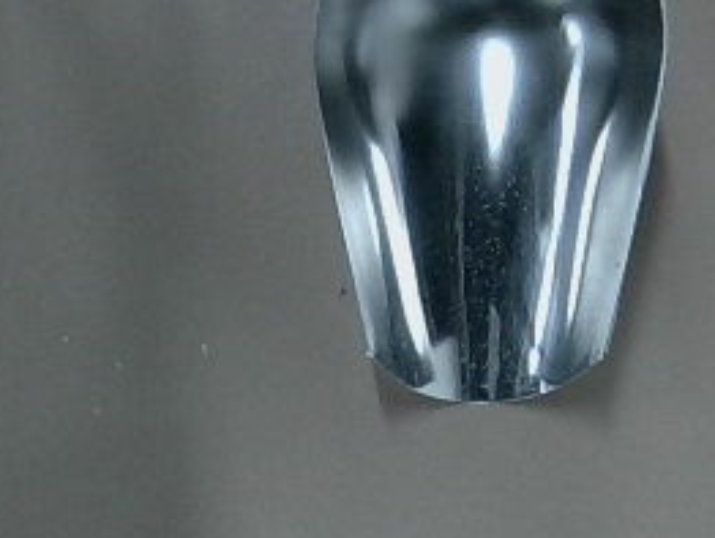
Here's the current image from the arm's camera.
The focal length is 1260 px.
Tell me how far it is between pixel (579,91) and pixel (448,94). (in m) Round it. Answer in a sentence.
A straight line from pixel (579,91) to pixel (448,94) would be 0.04 meters long.
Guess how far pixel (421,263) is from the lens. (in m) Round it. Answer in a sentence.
The distance from the camera to pixel (421,263) is 0.36 meters.
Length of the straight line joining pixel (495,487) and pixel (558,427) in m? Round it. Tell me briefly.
Straight-line distance, pixel (495,487) to pixel (558,427): 0.03 meters.
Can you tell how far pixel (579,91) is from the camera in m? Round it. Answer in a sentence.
From the viewpoint of this photo, pixel (579,91) is 0.36 meters away.
